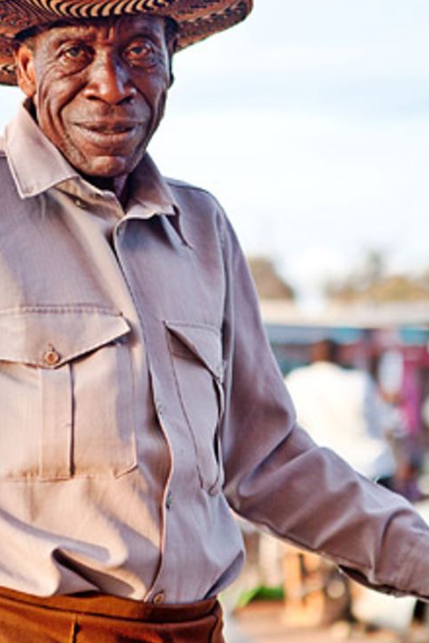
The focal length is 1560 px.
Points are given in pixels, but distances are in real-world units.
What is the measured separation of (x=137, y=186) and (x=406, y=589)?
0.74m

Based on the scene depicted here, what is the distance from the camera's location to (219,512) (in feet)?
7.31

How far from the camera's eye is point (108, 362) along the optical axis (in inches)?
81.9

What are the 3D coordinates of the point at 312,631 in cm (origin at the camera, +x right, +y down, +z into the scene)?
(70, 221, 1105)

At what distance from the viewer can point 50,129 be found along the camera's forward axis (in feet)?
7.21

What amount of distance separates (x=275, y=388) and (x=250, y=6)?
602mm

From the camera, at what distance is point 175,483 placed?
6.88 ft

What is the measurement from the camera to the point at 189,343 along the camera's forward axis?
7.21 feet

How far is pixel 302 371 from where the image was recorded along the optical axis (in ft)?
36.6

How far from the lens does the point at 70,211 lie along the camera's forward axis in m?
2.16

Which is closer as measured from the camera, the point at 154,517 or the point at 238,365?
the point at 154,517

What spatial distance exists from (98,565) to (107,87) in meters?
0.65

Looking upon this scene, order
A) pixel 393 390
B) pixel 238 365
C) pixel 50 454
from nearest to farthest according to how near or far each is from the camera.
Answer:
pixel 50 454
pixel 238 365
pixel 393 390

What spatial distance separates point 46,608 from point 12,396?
0.93 feet

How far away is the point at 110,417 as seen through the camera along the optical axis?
81.0 inches

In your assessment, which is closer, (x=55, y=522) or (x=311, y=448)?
(x=55, y=522)

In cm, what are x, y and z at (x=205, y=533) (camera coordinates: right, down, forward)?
(-1, 29, 215)

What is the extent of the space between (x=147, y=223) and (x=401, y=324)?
22.6 metres

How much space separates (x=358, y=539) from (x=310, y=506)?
3.6 inches

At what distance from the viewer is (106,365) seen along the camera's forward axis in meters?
2.08

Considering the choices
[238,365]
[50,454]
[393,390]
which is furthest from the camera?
[393,390]

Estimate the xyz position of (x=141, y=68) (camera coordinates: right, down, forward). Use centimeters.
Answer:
(-10, -35, 220)
